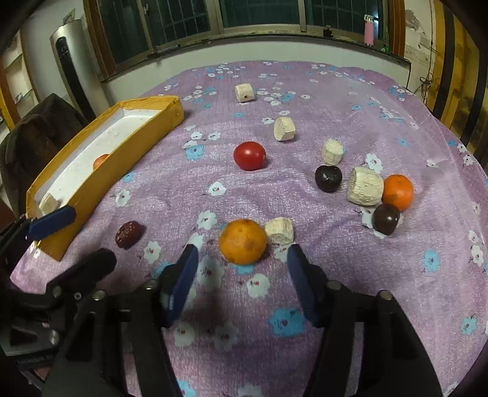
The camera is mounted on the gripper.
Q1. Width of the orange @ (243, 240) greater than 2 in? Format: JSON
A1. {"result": false}

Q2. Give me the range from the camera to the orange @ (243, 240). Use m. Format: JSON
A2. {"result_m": 0.113}

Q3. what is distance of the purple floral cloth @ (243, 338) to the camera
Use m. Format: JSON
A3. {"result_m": 0.094}

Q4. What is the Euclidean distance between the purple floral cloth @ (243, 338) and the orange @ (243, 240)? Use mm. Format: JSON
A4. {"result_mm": 64}

